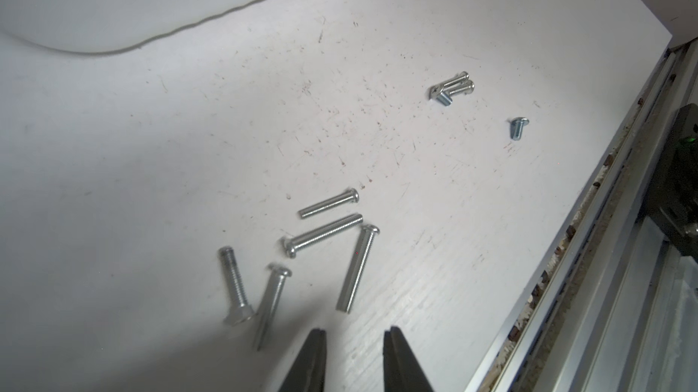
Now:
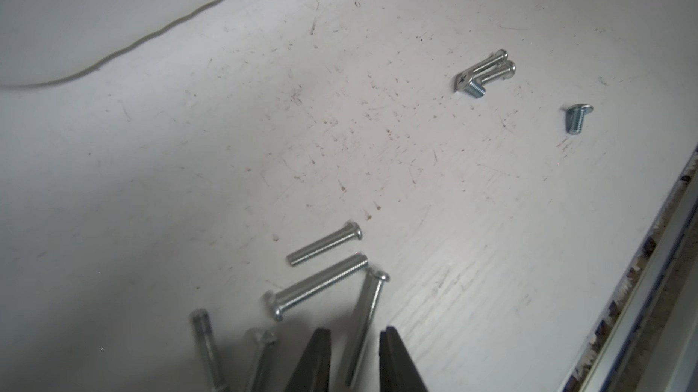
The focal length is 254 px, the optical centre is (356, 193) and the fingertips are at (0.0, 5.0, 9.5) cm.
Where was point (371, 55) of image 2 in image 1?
[365, 64]
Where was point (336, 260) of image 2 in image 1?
[337, 217]
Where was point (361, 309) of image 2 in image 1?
[356, 254]
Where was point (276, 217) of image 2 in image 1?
[289, 180]
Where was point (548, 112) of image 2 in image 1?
[498, 122]
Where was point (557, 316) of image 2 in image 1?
[503, 274]
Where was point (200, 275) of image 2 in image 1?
[226, 221]
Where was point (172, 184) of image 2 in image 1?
[203, 147]
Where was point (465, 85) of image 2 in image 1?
[437, 95]
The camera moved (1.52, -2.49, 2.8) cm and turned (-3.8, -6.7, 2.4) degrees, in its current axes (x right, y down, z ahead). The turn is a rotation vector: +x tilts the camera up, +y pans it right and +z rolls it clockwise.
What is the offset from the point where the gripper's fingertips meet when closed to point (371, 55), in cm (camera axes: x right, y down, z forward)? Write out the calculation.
Same point in image 1: (365, 64)
Lens distortion: small
Corrected for the turn = (365, 64) rotated by (3.8, 6.7, -2.4) degrees = (390, 40)
Shift in x = 390 − 371 = 19 px
Pixels from centre = 390 − 356 = 34 px
Depth = (focal length × move right − pixels from centre × move ahead) / shift = (254 × 1.52 − 34 × 2.8) / 19 = (386.08 − 95.2) / 19 = 290.88 / 19 = 15.3 cm
Right of the camera ≈ 0.9 cm
Down from the camera ≈ -7.8 cm
From the fingertips = (right, down, depth) − fingertips = (0.9, -7.8, 15.3) − (0.0, 5.0, 9.5) = (0.9, -12.8, 5.8) cm
Would the fingertips close on that exact spot? no
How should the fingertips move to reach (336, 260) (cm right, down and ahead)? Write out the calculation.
Same point in image 1: (337, 217)
Lens distortion: small
Corrected for the turn = (337, 217) rotated by (3.8, 6.7, -2.4) degrees = (367, 200)
Shift in y = 200 − 260 = -60 px
Pixels from centre = 200 − 193 = 7 px
Depth = (focal length × move down − pixels from centre × move ahead) / shift = (254 × (-2.49) − 7 × 2.8) / (-60) = (-632.46 − 19.6) / (-60) = -652.06 / (-60) = 10.9 cm
Right of the camera ≈ -0.8 cm
Down from the camera ≈ 2.7 cm
From the fingertips = (right, down, depth) − fingertips = (-0.8, 2.7, 10.9) − (0.0, 5.0, 9.5) = (-0.8, -2.3, 1.4) cm
Would the fingertips close on that exact spot? no
